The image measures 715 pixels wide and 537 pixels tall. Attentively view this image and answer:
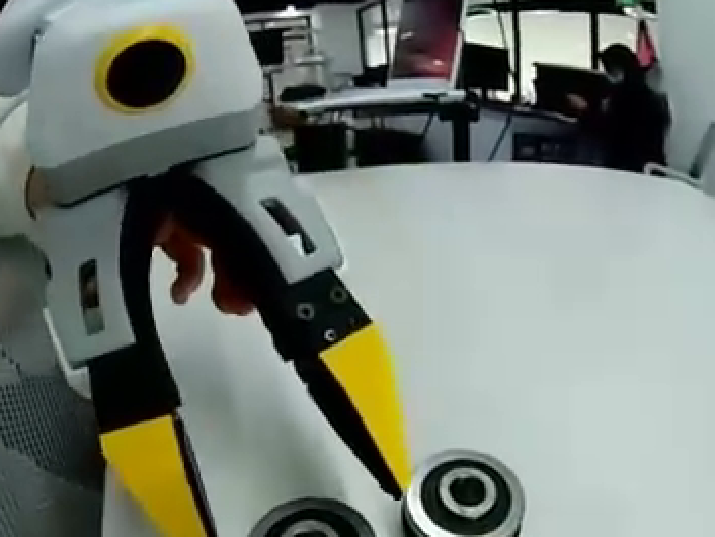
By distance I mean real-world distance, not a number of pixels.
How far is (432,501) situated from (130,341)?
0.345 ft

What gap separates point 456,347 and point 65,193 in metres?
0.20

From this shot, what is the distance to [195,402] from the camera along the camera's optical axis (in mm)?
189

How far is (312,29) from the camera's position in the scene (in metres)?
4.38

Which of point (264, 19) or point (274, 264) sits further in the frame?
point (264, 19)

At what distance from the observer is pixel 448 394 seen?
19.2 centimetres

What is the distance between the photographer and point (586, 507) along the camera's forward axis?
0.13 m

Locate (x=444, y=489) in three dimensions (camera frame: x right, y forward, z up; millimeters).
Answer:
(30, 123, -69)

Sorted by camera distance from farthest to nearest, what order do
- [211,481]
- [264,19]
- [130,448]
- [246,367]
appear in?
[264,19]
[246,367]
[211,481]
[130,448]

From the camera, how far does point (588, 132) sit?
1821mm

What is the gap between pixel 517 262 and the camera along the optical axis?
1.061 ft

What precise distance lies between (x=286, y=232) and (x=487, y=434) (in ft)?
0.38

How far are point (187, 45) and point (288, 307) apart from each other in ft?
0.28

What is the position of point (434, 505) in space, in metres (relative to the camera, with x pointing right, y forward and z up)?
(0.026, 0.120, -0.074)

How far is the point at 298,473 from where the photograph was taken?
0.499 ft

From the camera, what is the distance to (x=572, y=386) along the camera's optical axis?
19.5 cm

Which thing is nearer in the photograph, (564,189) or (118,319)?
(118,319)

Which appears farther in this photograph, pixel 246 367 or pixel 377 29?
pixel 377 29

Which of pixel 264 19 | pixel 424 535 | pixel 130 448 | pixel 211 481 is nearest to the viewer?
pixel 130 448

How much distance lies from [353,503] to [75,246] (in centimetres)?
13.2

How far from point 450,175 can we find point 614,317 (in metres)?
0.35

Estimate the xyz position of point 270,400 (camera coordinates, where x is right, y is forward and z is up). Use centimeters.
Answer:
(-4.1, 19.0, -6.1)

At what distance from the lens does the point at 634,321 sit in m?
0.25
